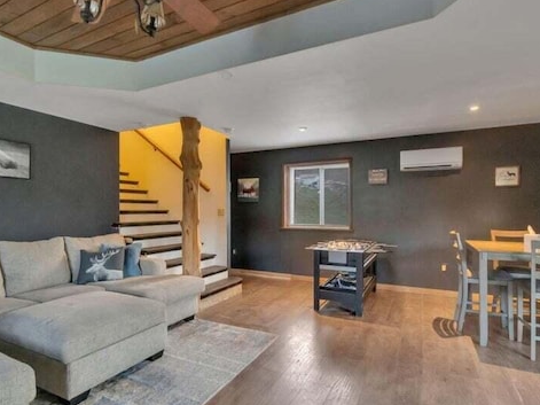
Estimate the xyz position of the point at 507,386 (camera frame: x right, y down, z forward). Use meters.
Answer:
(1.62, 1.26, 2.19)

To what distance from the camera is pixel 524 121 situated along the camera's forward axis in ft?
13.2

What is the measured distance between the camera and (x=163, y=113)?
11.3 feet

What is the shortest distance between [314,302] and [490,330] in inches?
69.2

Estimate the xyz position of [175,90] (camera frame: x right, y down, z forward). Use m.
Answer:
(-0.84, -0.99, 2.75)

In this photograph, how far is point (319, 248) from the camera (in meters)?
3.71

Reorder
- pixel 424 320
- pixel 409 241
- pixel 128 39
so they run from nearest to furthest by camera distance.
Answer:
pixel 128 39 → pixel 424 320 → pixel 409 241

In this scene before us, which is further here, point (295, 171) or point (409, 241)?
point (295, 171)

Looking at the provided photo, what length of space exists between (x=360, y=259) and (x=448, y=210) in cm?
184

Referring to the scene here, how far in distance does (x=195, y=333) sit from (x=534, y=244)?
117 inches

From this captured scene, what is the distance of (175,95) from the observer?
289cm

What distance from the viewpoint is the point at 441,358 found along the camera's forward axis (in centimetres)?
259

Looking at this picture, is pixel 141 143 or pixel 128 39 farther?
pixel 141 143

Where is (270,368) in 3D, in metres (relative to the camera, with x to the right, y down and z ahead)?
(-0.01, 1.27, 2.34)

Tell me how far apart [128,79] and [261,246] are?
3678 millimetres

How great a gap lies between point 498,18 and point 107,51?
272 centimetres

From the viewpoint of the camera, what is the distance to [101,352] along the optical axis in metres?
1.95

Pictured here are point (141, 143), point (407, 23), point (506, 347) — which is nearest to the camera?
point (407, 23)

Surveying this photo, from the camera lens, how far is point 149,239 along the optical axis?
4360 millimetres

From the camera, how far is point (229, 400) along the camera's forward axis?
1927 mm

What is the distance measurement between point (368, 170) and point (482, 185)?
1465 millimetres

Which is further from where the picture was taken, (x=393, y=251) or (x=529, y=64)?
(x=393, y=251)

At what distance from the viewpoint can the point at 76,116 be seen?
3.53 m
